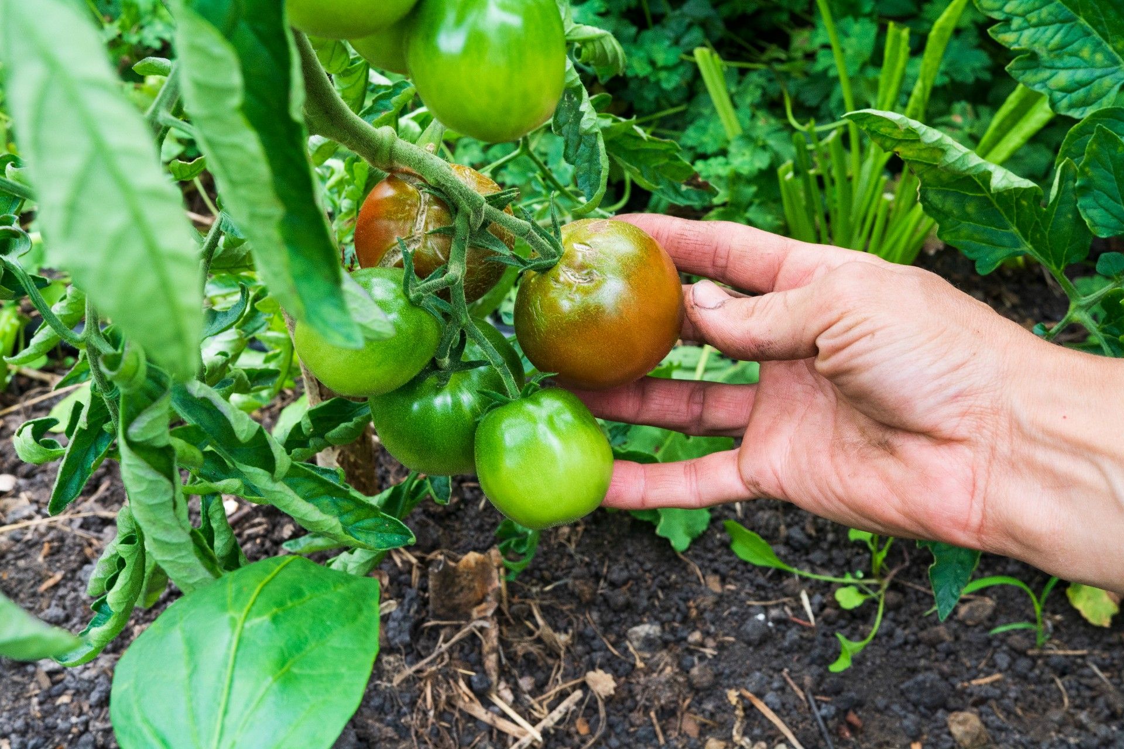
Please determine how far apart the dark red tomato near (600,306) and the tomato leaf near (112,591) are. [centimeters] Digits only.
17.4
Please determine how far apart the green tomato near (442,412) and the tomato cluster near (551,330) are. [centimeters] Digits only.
4.8
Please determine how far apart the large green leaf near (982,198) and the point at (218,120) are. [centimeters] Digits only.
27.3
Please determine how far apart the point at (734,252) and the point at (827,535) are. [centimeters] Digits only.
16.2
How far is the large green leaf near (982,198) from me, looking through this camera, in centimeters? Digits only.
37.5
